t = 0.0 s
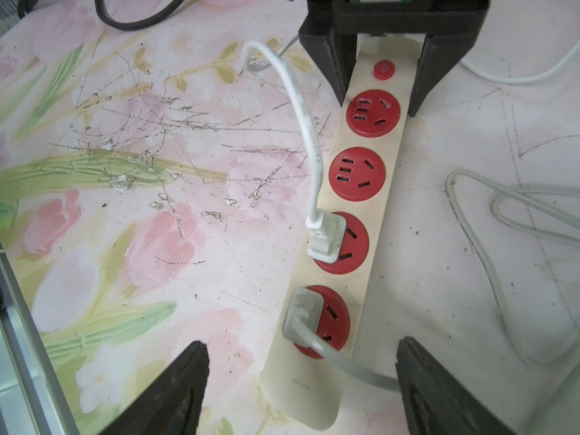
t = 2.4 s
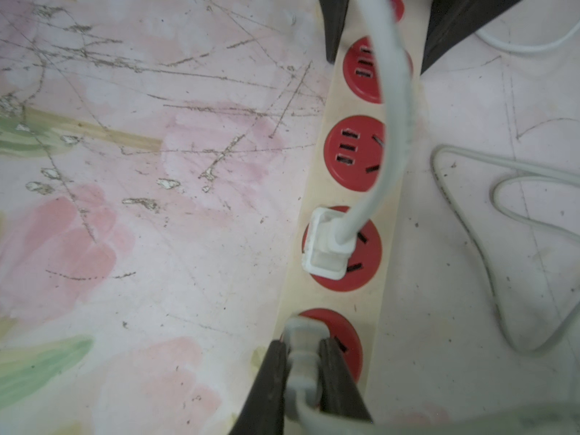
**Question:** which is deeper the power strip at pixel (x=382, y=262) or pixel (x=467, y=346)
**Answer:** pixel (x=467, y=346)

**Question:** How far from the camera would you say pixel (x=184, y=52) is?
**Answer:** 159 millimeters

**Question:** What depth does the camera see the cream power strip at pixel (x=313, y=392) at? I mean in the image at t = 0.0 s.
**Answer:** 134 millimeters

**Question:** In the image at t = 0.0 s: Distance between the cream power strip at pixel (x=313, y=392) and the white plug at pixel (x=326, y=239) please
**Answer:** 78 millimeters

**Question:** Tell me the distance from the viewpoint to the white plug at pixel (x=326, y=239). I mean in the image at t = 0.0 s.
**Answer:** 129 millimeters

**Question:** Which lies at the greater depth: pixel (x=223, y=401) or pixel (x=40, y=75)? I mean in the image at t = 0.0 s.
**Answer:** pixel (x=40, y=75)

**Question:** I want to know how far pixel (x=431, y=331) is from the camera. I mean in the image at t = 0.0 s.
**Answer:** 154 millimeters

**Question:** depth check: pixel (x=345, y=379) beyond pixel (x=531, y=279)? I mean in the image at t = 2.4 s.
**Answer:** no

